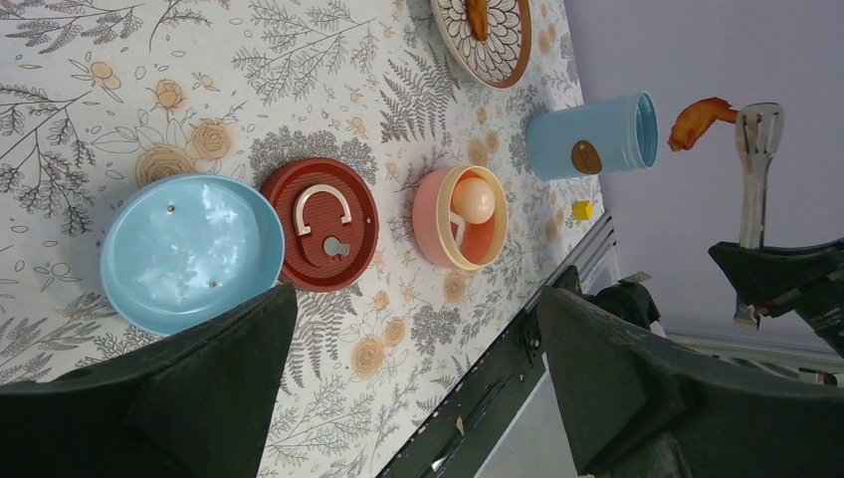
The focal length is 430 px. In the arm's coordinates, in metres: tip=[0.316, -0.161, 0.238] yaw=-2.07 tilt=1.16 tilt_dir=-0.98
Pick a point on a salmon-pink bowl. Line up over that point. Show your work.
Salmon-pink bowl: pixel (476, 249)
Spot straight below the gripper: (195, 285)
Gap right in the picture ~ 0.295 m
Gap up in the picture ~ 0.038 m
Picture right, in the arm's axes = (cos(yaw), sin(yaw)) = (cos(-2.07), sin(-2.07)) = (-0.479, -0.878)
Picture up, in the arm's axes = (-sin(yaw), cos(yaw)) = (0.878, -0.479)
Move = gap right * picture right + gap up * picture up = 0.295 * (-0.479, -0.878) + 0.038 * (0.878, -0.479) = (-0.108, -0.277) m
New position = tip + move = (0.316, -0.161) + (-0.108, -0.277) = (0.208, -0.438) m
Length of the move = sqrt((-0.108)**2 + (-0.277)**2) = 0.297 m
Lined up before moving (within 0.02 m)? 0.297 >= 0.02, so no
